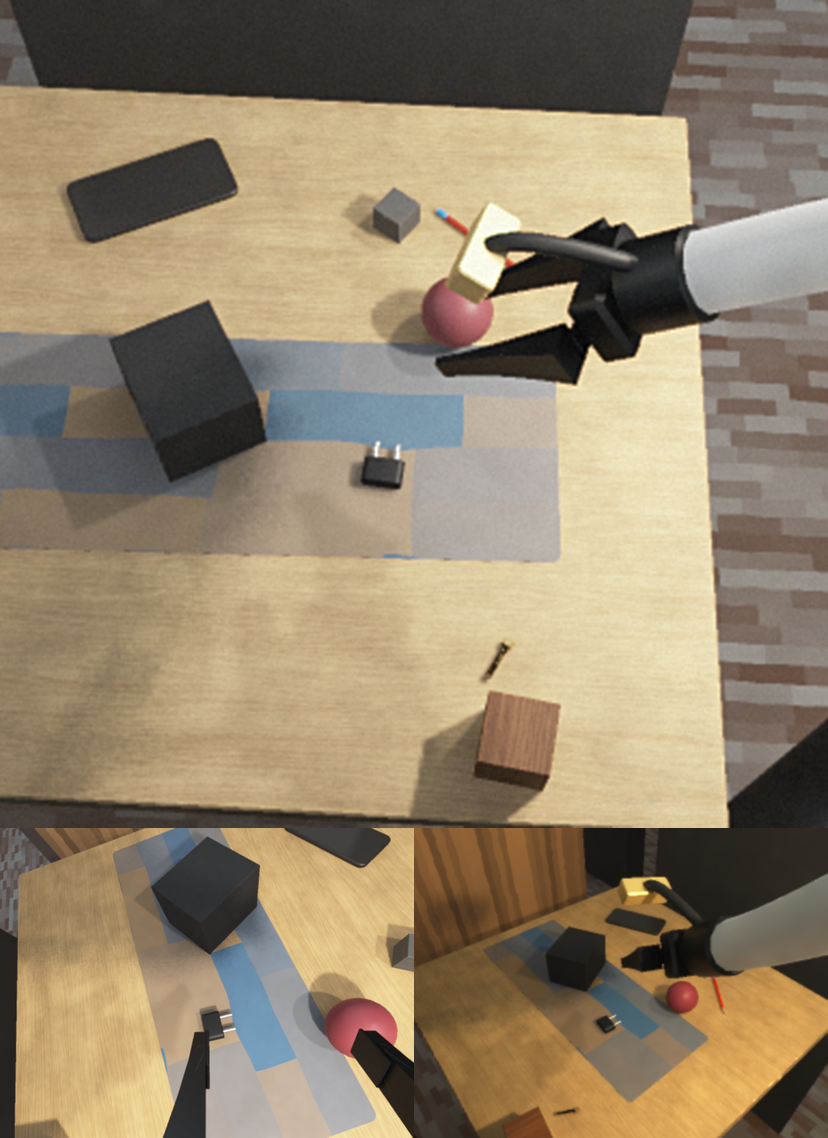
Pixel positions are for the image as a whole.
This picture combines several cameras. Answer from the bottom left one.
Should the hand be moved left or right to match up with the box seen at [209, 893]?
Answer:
Left!
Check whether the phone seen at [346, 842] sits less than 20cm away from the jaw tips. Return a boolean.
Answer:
False
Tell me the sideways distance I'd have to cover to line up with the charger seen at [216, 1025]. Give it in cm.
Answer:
Should be 2.6cm to the left.
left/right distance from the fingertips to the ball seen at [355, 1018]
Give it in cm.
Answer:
Looks like 11.1cm to the right.
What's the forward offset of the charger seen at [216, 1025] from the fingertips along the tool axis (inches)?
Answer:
5.8in in the pointing direction.
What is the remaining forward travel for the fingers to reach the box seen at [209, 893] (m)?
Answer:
About 0.218m.
